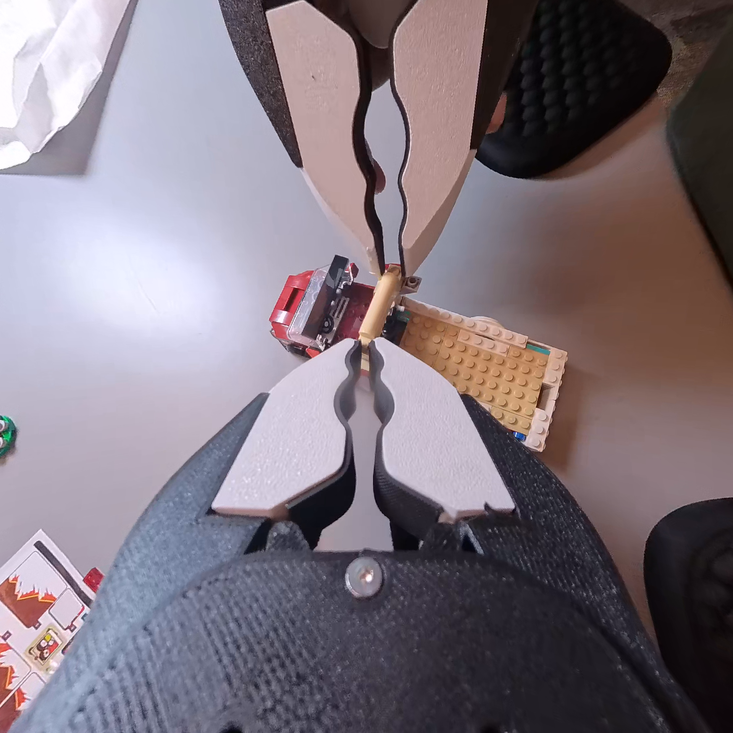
Operator: What distance separates point [52, 247] from the camera, in metres? Tell me briefly.
Robot: The depth of point [52, 247] is 0.246 m.
Operator: Estimate the distance from the camera to point [588, 71]. Measure in metres. Tell me briefly.
Robot: Along the camera's viewing axis, point [588, 71] is 0.238 m out.
Operator: In this picture, how far from the camera is point [106, 407], in metres? Tell me briefly.
Robot: Point [106, 407] has a depth from the camera of 0.214 m.
Operator: How much is the distance from point [690, 292] to point [82, 580], in metres? Use a full sentence.
Robot: Point [82, 580] lies at a distance from point [690, 292] of about 0.443 m.
Operator: Distance of point [82, 580] from the lens, in metres? Tell me briefly.
Robot: The depth of point [82, 580] is 0.189 m.
Operator: From point [52, 247], how far is point [701, 202], in metres? Tell me briefly.
Robot: From point [52, 247] to point [701, 202] it is 0.493 m.
Operator: How far away does point [626, 352] sit from the point where this was shot, in metres? Tell me briefly.
Robot: Measured from the camera, point [626, 352] is 0.209 m away.
